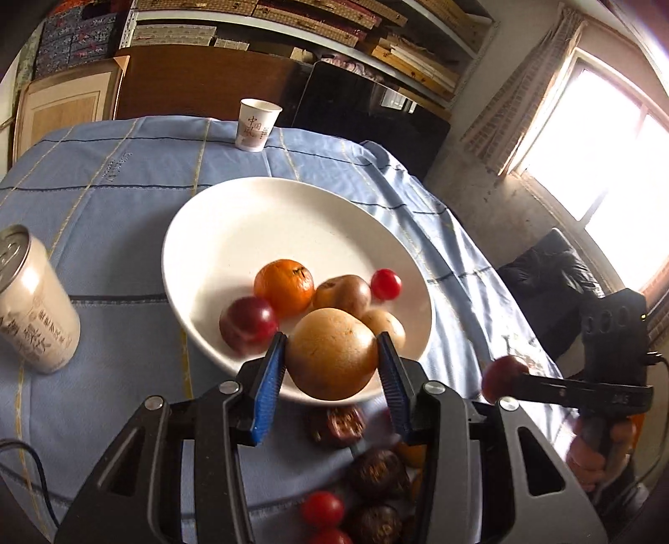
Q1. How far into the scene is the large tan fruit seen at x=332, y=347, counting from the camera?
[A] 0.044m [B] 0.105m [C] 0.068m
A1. B

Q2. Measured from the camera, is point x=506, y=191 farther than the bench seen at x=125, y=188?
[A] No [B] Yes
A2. B

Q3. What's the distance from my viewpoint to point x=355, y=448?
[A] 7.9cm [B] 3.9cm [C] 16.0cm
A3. C

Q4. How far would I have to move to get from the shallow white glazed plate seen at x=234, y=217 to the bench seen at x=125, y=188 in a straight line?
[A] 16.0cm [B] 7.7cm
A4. A

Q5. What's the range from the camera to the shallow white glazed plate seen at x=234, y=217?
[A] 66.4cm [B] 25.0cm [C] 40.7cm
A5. B

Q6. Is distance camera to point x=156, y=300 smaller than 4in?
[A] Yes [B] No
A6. B

